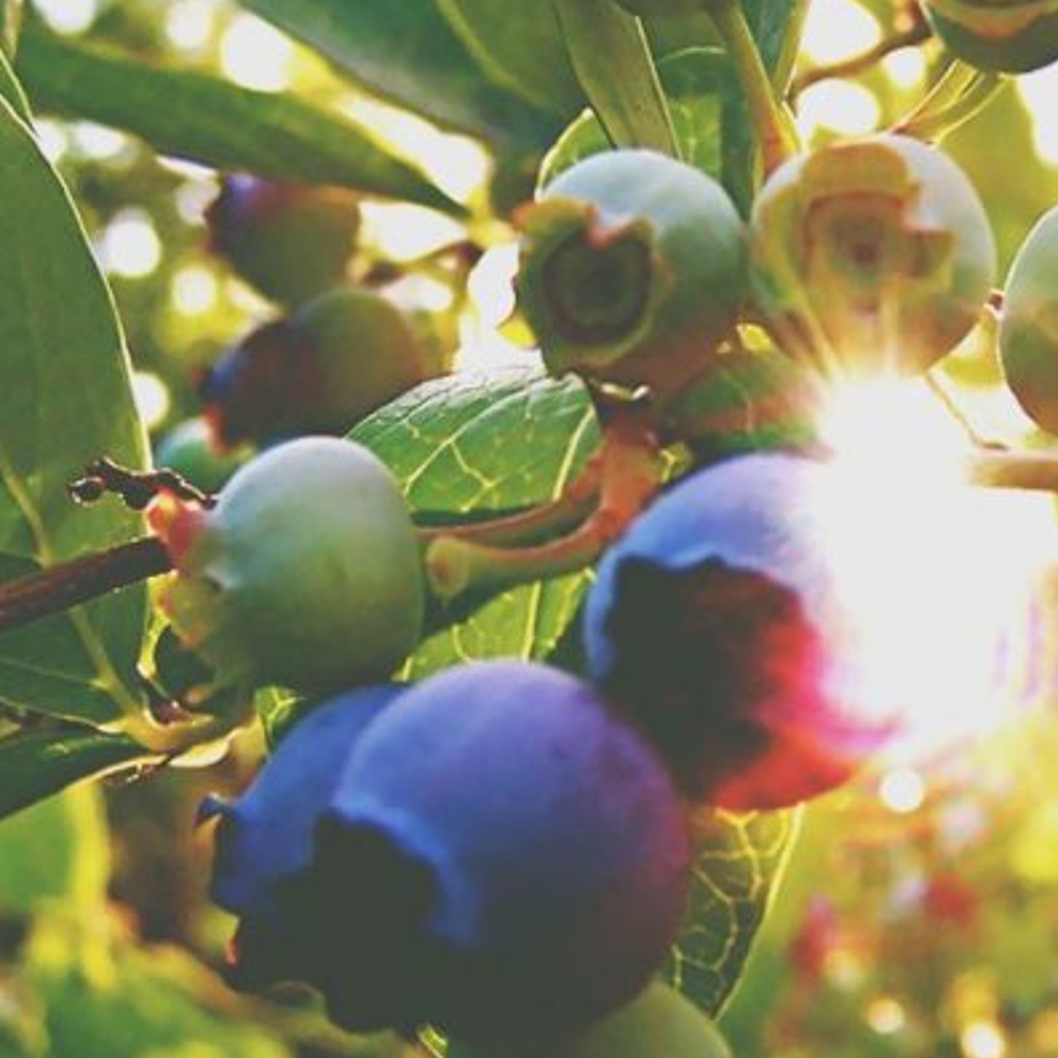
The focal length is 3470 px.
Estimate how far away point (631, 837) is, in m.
0.127
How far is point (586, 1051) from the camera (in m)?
0.135
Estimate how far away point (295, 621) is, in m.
0.132
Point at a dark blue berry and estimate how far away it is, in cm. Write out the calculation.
Pixel: (736, 637)
Edge pixels: (695, 474), (778, 802)
Size in the image = √((778 − 695)² + (802 − 474)²) = 338 px
Actual size ≈ 1.3 cm
Depth = focal length × actual size / size in the image = 3470 × 1.3 / 338 = 13.3 cm
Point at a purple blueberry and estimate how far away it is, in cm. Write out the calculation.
Pixel: (500, 856)
Edge pixels: (428, 1019), (578, 677)
Size in the image = √((578 − 428)² + (1019 − 677)²) = 373 px
Actual size ≈ 1.4 cm
Depth = focal length × actual size / size in the image = 3470 × 1.4 / 373 = 13.0 cm
